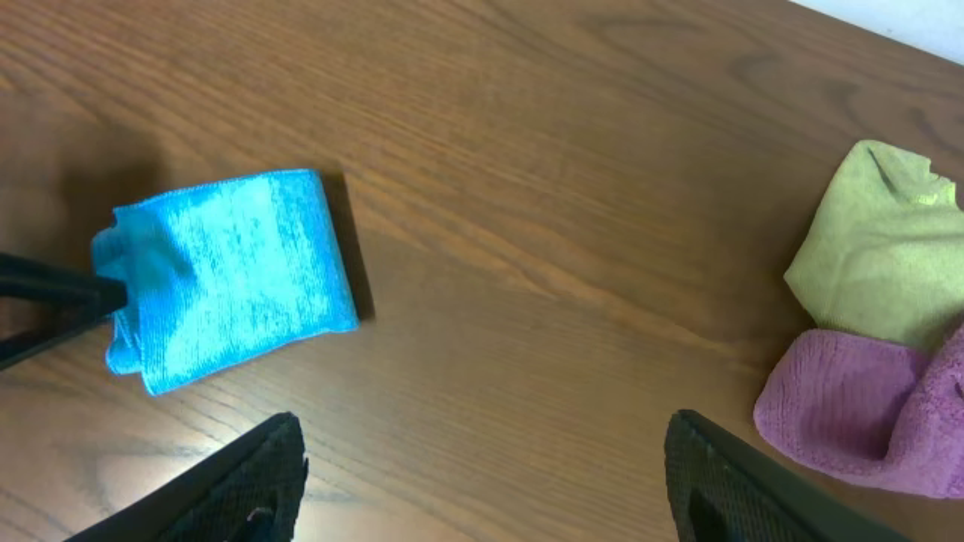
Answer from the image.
Question: Along the line the hand is pointing, how far ahead of the fingertips does the blue cloth near (219, 250) lie? I need it in cm.
Answer: That'd be 22.2 cm.

Question: How far away is the purple cloth near (859, 413) from the hand's fingertips? I need it in cm.
Answer: Roughly 38.0 cm.

Question: By how much, and which way, is the blue cloth near (219, 250) off to the side of the gripper? I need it in cm.
Answer: Roughly 17.1 cm to the left for the blue cloth near (219, 250).

